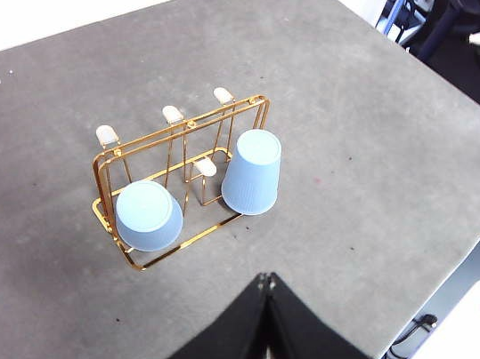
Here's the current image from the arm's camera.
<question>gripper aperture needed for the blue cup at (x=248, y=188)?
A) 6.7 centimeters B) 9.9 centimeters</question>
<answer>A</answer>
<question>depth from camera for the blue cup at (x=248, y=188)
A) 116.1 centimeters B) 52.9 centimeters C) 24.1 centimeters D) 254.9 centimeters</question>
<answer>B</answer>
